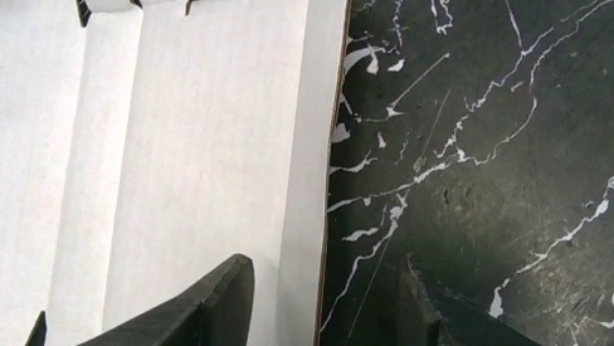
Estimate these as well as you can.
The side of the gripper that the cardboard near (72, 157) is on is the left.
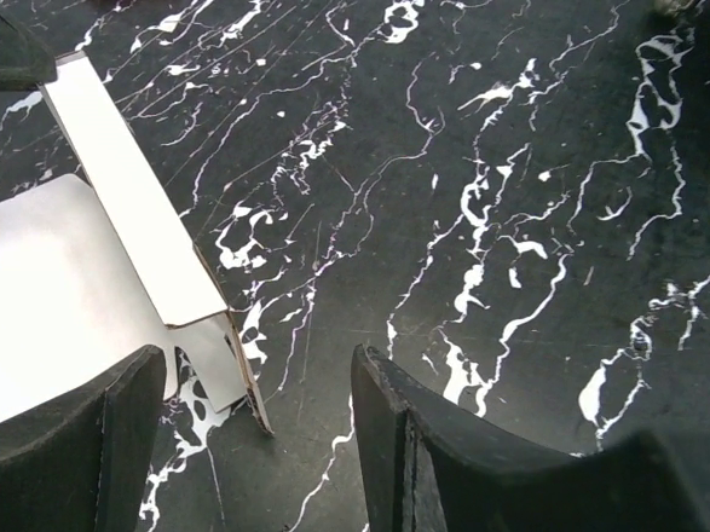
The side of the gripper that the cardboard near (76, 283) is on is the left.
